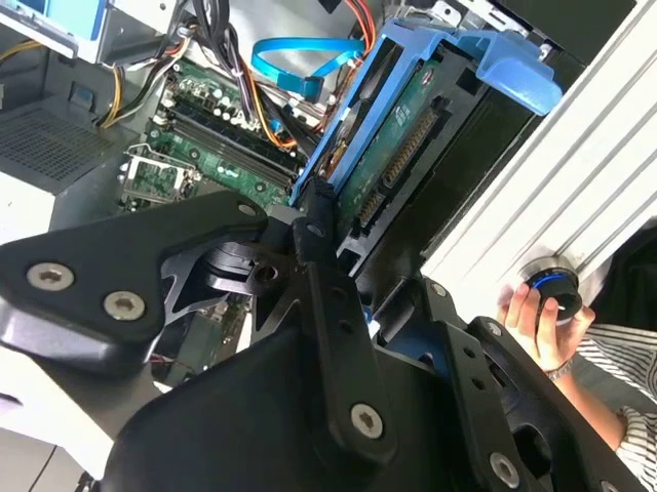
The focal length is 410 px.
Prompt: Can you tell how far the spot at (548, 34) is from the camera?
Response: About 8.6 inches.

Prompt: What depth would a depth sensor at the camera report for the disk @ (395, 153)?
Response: Roughly 4.7 inches.

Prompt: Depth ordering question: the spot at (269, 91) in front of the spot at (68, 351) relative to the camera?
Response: No.

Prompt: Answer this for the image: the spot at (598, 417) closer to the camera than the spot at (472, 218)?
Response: No.

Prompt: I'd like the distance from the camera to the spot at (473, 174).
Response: About 4.5 inches from the camera.

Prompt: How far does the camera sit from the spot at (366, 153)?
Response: Depth: 5.7 inches.

